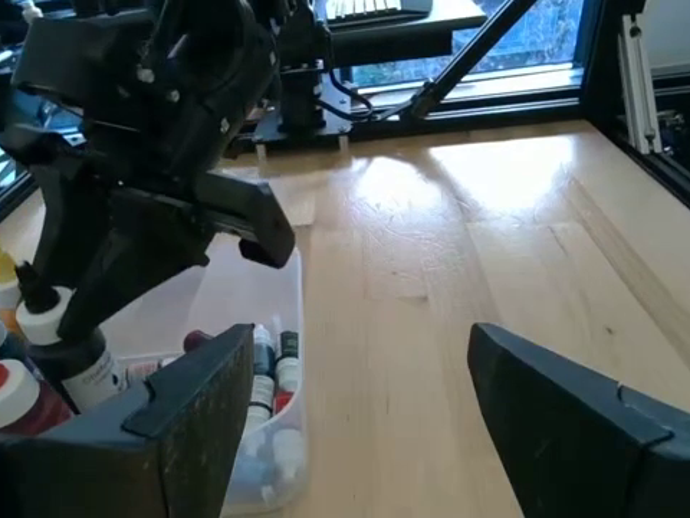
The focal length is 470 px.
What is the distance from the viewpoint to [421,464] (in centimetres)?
25.2

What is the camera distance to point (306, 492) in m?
0.24

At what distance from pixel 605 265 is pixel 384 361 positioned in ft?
0.64

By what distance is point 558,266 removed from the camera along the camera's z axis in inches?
14.79

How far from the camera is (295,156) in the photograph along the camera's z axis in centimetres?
59.2

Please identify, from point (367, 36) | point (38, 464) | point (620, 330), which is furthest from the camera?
point (367, 36)

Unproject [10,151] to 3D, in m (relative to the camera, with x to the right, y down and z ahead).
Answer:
(-0.194, -0.062, 0.253)

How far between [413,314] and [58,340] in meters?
0.23

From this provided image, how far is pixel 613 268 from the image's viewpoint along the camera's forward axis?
1.209ft

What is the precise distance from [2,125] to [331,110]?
253.0 cm

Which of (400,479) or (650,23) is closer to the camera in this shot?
(400,479)

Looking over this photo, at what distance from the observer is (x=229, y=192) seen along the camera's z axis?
8.08 inches

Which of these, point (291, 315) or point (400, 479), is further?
point (291, 315)

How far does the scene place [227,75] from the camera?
10.16 inches

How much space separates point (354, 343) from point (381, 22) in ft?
2.49

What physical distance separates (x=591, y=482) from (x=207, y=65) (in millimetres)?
256

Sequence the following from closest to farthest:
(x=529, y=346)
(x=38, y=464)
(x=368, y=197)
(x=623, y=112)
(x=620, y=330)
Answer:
1. (x=38, y=464)
2. (x=529, y=346)
3. (x=620, y=330)
4. (x=368, y=197)
5. (x=623, y=112)

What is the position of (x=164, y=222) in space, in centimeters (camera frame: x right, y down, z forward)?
(-8.7, -1.8, 21.7)

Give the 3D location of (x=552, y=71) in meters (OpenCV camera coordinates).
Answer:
(0.286, -0.261, 0.669)

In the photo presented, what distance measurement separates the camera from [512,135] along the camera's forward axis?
0.58 m

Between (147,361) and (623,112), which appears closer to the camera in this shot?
(147,361)

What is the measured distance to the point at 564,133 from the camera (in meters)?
0.57
